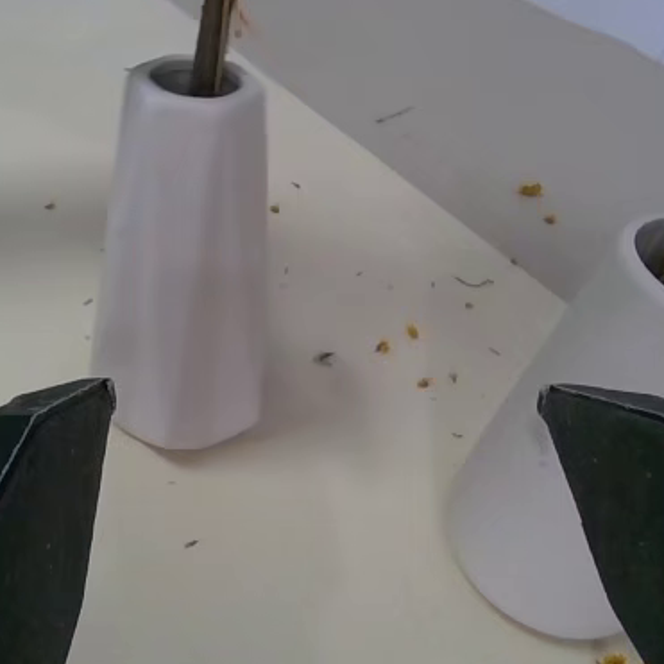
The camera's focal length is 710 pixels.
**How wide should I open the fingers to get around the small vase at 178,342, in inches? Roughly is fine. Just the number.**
2

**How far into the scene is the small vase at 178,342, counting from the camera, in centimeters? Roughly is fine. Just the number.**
26

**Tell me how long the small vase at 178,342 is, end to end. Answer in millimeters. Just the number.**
151

